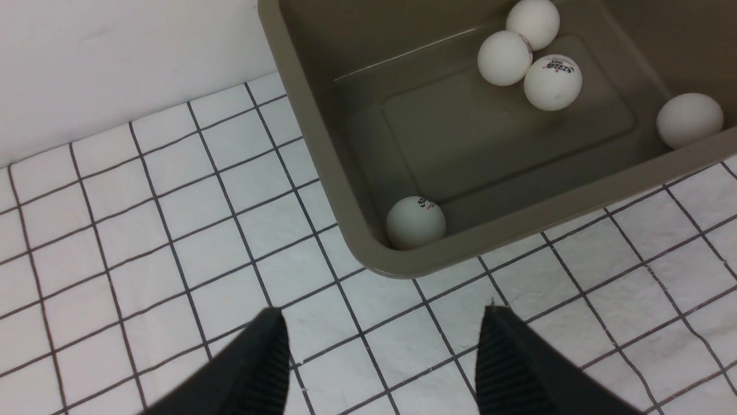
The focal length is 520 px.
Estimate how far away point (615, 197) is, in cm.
27.6
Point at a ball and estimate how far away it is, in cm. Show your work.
Pixel: (416, 219)
Opposite edges: (386, 231), (441, 212)
Apparent size = √((441 − 386)² + (231 − 212)²) = 58 px
Real size ≈ 4.0 cm
Distance from the camera = focal length × real size ÷ apparent size = 520 × 4.0 ÷ 58 = 35.9 cm
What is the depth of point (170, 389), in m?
0.336
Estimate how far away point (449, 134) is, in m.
0.398
